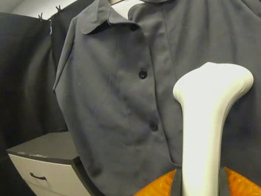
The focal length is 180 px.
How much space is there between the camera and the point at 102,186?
0.35m

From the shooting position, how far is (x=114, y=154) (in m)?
0.34

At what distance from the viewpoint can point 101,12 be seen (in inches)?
13.43

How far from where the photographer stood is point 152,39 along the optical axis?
29.7 cm

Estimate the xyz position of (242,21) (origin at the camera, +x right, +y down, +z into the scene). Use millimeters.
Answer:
(157, -138, 205)

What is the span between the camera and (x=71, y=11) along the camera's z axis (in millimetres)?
1329

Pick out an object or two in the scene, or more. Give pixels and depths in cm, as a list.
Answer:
- garment steamer (204, 150): 11.8 cm
- grey shirt (175, 74): 27.5 cm

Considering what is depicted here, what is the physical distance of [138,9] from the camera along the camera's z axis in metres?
0.31

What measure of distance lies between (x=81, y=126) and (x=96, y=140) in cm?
4.9

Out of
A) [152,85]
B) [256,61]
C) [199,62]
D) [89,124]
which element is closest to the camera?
[256,61]

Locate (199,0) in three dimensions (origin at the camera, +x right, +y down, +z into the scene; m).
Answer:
(0.102, -0.199, 0.253)

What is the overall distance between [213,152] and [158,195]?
0.183 feet

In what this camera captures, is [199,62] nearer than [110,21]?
Yes

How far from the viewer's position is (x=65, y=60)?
15.64 inches

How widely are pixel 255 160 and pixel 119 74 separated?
0.28 meters

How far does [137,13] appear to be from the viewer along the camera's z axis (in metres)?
0.31

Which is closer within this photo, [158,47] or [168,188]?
[168,188]

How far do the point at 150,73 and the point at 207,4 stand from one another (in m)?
0.17
